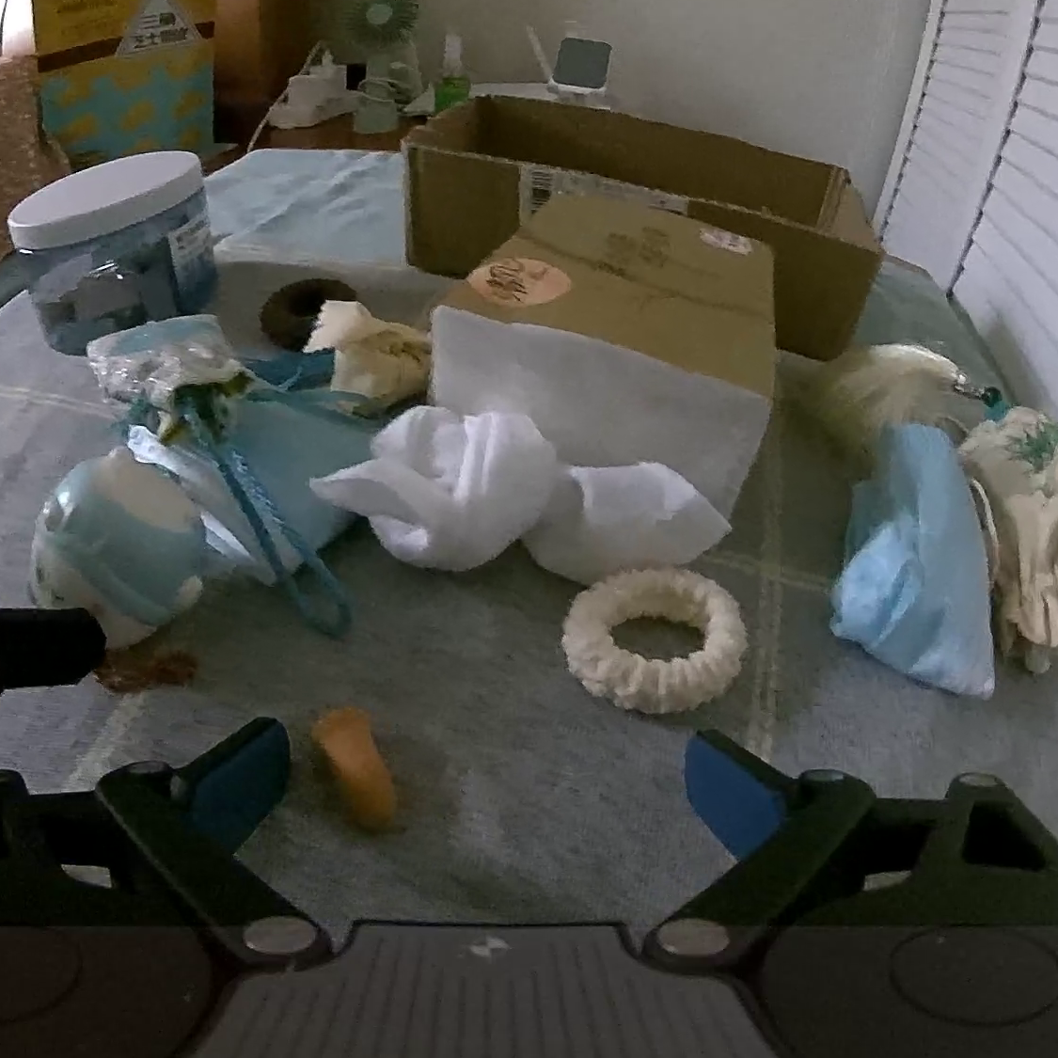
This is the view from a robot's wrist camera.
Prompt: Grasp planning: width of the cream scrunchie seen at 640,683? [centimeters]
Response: approximately 4.8 cm

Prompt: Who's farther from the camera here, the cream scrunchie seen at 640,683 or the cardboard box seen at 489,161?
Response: the cardboard box

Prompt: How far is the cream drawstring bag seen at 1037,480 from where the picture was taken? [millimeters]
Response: approximately 178 mm

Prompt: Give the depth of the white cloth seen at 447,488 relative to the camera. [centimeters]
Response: approximately 17.8 cm

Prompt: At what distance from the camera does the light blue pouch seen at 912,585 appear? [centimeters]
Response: approximately 16.2 cm

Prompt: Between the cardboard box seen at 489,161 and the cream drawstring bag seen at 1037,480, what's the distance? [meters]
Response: approximately 0.256 m

